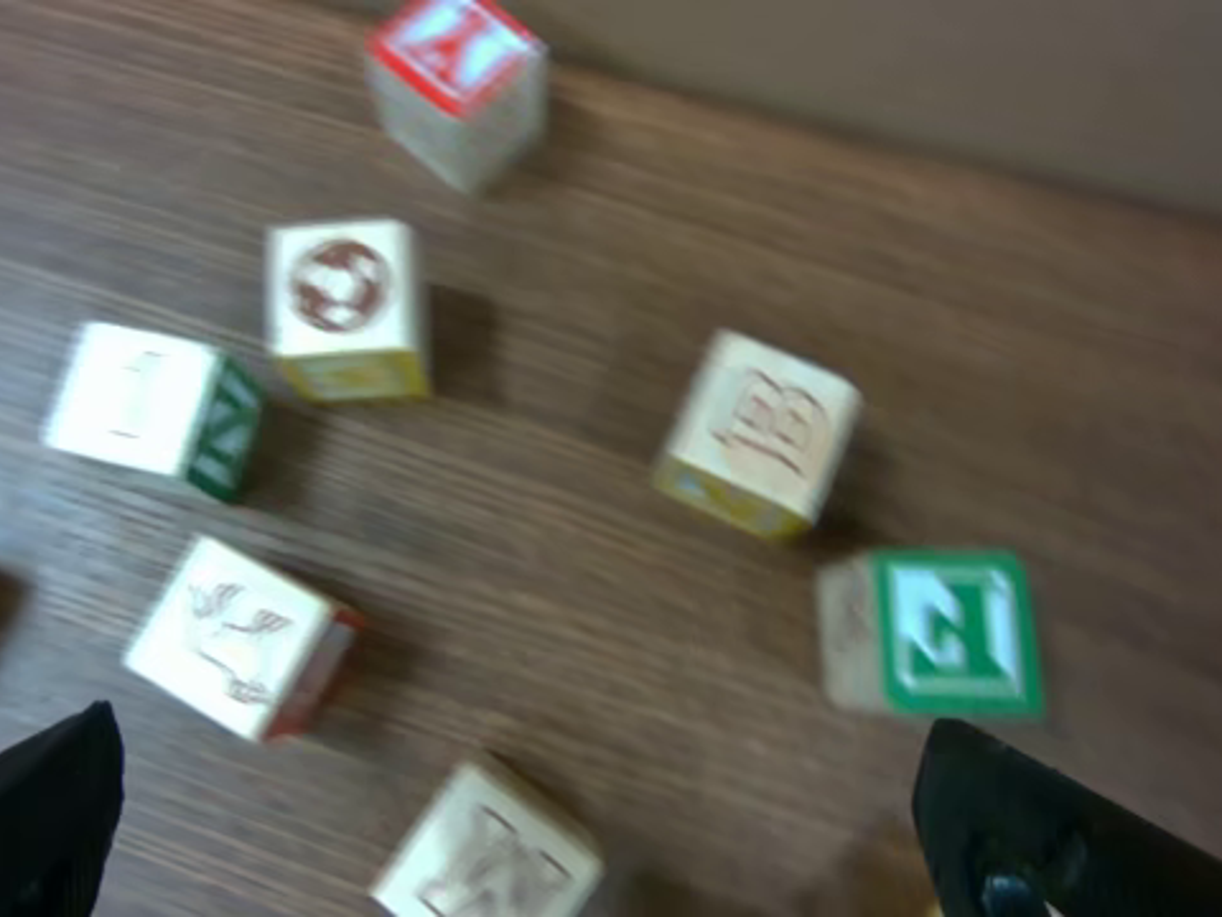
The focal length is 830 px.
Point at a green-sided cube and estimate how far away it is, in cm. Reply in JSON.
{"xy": [925, 610], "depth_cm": 15.7}
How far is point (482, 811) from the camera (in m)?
0.149
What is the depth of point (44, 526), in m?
0.195
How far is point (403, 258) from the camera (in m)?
0.178
